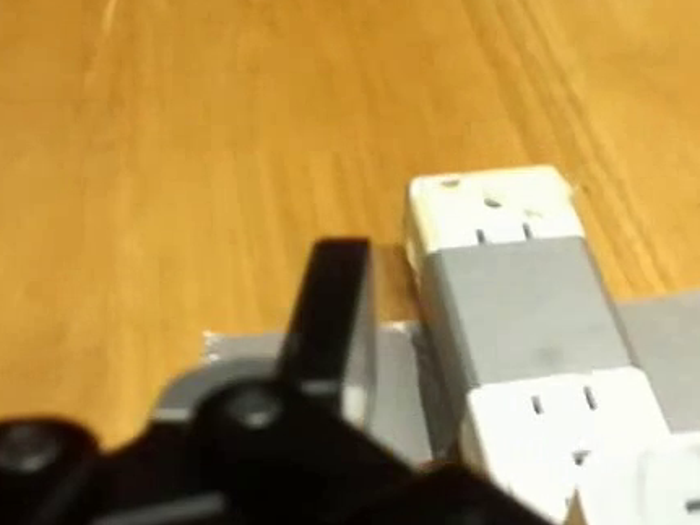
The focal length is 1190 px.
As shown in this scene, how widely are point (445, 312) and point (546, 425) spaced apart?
0.045 m

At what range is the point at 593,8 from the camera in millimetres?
443

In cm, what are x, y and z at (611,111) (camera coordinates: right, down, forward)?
(8.9, -5.1, 39.6)

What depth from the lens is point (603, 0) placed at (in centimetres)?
44.7

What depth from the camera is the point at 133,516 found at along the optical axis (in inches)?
4.41

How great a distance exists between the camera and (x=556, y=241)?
0.309m

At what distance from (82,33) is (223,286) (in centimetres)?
13.9

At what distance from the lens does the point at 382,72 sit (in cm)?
41.4

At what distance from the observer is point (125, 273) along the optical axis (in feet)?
1.131

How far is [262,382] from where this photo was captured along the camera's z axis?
0.382ft

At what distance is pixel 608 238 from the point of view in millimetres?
350

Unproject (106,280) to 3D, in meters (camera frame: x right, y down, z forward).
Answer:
(-0.066, 0.005, 0.343)

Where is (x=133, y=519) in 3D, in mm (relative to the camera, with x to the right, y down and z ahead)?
(-19, 23, 112)

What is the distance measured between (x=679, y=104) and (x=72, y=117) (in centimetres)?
20.2

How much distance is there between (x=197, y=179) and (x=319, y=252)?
0.233 metres

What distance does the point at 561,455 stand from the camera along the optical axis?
260 millimetres
